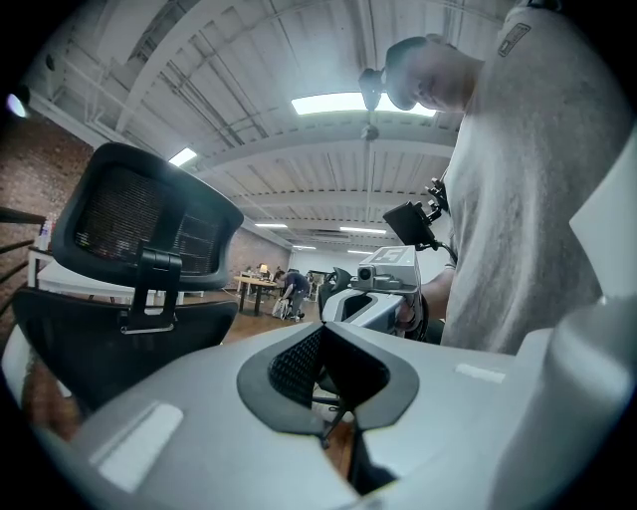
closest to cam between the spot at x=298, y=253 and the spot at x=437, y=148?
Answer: the spot at x=437, y=148
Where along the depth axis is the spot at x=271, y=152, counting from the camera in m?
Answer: around 1.93 m
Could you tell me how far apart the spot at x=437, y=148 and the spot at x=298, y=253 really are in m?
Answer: around 4.73 m
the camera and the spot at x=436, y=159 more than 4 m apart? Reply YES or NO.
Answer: NO
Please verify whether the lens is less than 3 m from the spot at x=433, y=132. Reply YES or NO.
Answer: YES
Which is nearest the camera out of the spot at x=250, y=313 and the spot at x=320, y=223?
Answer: the spot at x=250, y=313
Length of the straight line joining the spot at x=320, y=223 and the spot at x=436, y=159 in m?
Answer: around 3.66 m
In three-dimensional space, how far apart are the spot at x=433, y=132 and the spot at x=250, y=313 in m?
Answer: around 4.38 m
